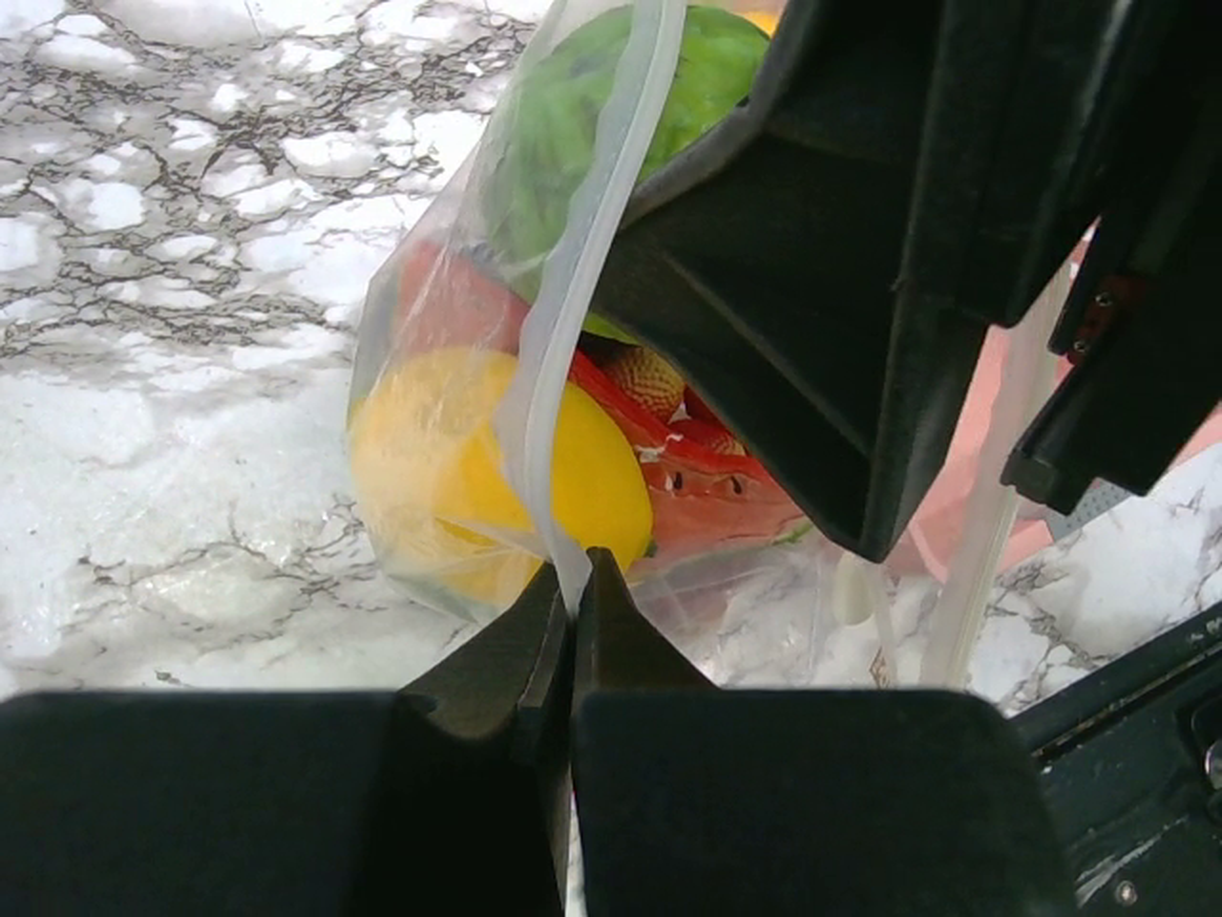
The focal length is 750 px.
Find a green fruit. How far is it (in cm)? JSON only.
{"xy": [715, 56], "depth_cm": 15.2}
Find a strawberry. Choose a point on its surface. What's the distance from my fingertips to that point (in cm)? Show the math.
Where the fingertips would meet: at (583, 563), depth ≈ 14.9 cm
Strawberry: at (638, 371), depth ≈ 22.7 cm
Ahead = object depth - fingertip depth = 22.7 - 14.9 = 7.8 cm
Right of the fingertips ≈ 1.3 cm
Down from the fingertips ≈ -4.8 cm
Total distance = √(ahead² + right² + down²) = √(7.8² + 1.3² + (-4.8)²) = 9.3 cm
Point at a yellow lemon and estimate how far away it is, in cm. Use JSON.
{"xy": [447, 524], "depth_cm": 18.3}
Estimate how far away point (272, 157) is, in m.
0.328
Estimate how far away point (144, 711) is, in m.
0.033
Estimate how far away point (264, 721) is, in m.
0.032
